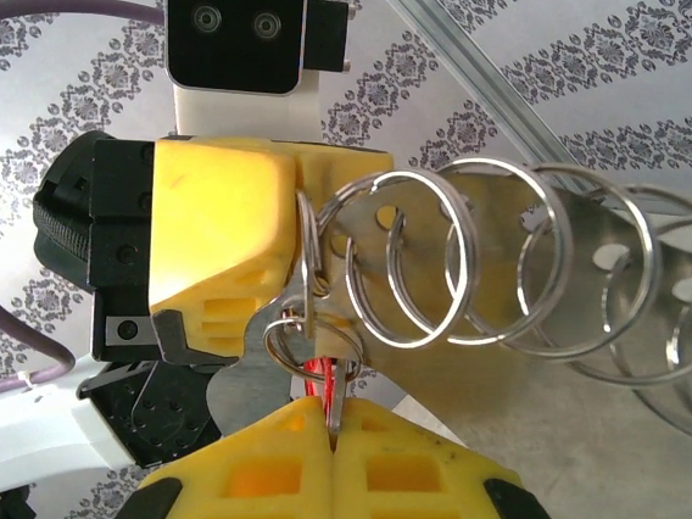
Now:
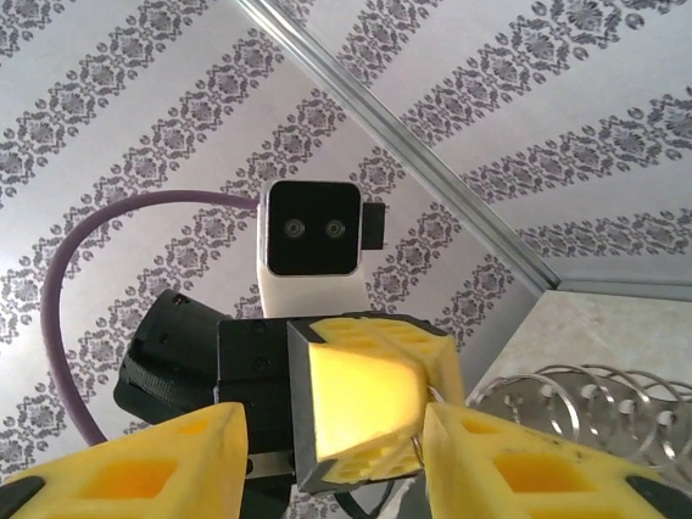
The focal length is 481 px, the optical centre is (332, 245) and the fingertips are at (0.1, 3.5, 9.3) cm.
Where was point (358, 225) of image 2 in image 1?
[301, 26]
